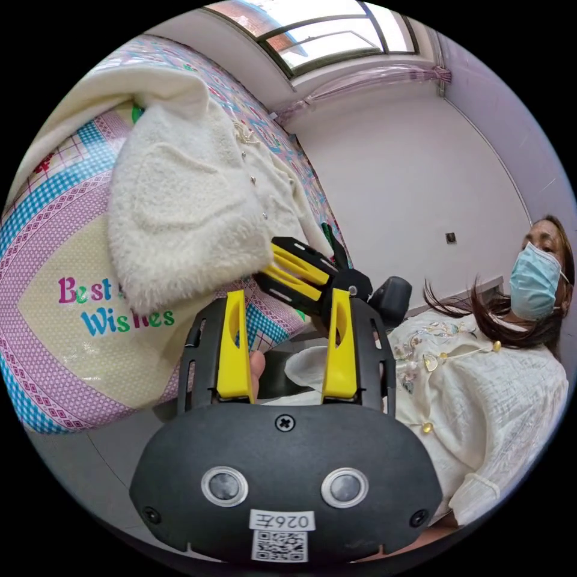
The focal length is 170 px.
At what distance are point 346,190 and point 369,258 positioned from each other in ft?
2.173

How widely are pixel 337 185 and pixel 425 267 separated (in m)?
1.058

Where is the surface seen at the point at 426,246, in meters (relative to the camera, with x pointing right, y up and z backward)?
(1.079, 0.378, -1.065)

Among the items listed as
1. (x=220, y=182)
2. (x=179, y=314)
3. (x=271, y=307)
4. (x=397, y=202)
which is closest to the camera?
(x=179, y=314)

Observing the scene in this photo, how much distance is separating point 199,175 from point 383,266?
55.71 inches

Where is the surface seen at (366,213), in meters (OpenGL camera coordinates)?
(0.646, 0.695, -1.277)

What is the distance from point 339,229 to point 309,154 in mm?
933

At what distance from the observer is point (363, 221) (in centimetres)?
130.1

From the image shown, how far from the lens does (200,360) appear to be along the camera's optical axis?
7.1cm

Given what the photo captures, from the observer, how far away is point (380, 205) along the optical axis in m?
1.199

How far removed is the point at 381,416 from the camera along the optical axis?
0.046 m

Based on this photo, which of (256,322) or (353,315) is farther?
(256,322)

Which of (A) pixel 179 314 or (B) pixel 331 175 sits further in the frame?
(B) pixel 331 175

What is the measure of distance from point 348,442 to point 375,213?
156.1 cm

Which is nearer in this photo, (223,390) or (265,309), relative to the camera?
(223,390)

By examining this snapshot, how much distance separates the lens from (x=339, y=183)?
4.406ft

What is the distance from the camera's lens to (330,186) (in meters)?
1.397

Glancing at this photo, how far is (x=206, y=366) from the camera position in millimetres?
69

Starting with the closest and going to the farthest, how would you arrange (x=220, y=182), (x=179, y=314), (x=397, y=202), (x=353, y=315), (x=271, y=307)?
1. (x=353, y=315)
2. (x=179, y=314)
3. (x=220, y=182)
4. (x=271, y=307)
5. (x=397, y=202)

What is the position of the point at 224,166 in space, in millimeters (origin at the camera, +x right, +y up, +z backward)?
(-123, 235, -247)

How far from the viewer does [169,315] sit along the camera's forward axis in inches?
5.41

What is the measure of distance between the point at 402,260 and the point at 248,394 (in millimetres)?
1489

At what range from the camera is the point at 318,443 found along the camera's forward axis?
0.131 feet
